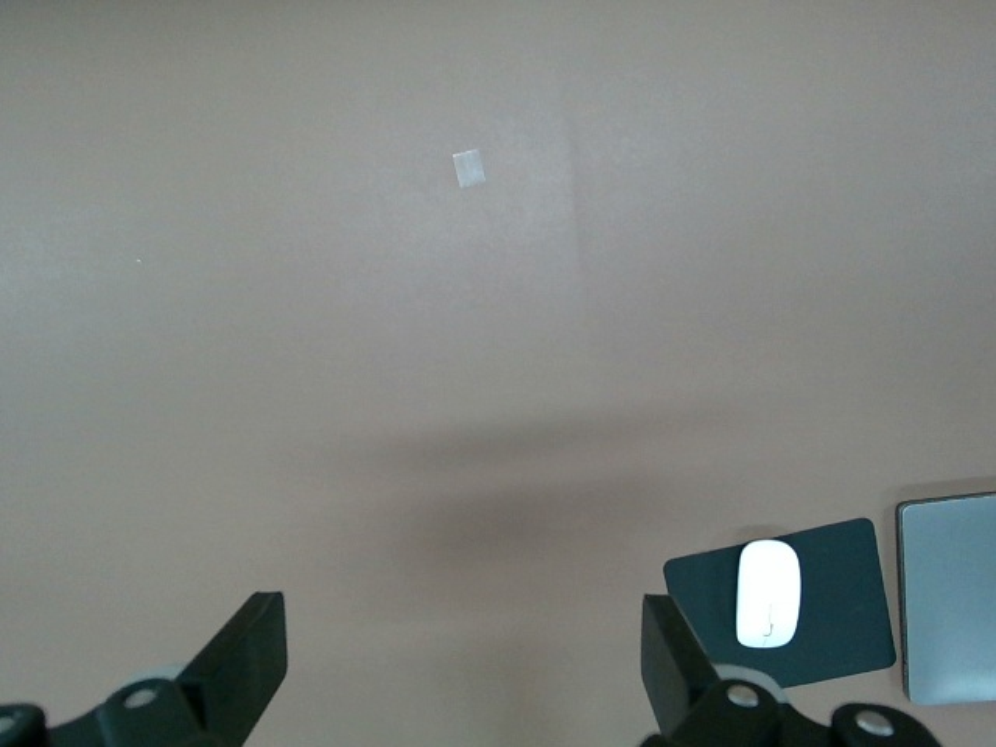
Operator: Give your best guess for how wide the white mouse is. Tell me briefly.
Robot: About 5.9 centimetres, judging by the image.
Operator: Estimate depth: the closed grey laptop. Tell me briefly.
Robot: I'd say 58.1 centimetres.
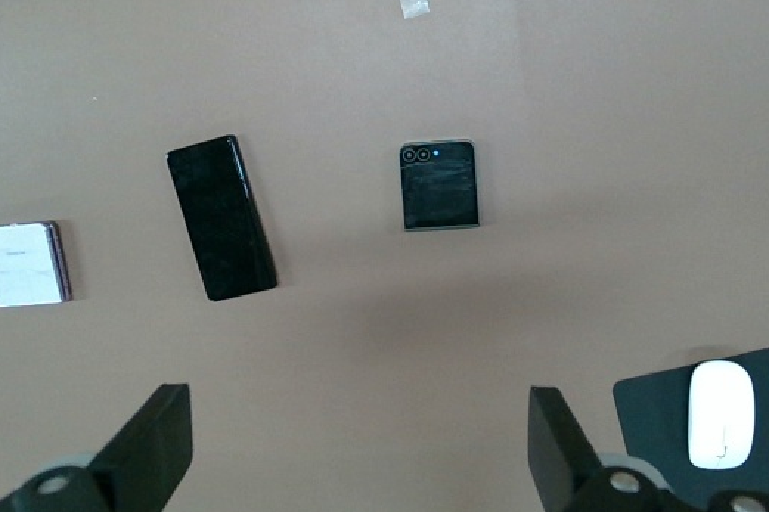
Operator: Give your best guess for how wide the small black phone at (439, 185) is. Tell me briefly.
Robot: About 7.0 centimetres, judging by the image.
Operator: Estimate depth: the lavender phone at (25, 264). Tell me briefly.
Robot: I'd say 58.5 centimetres.
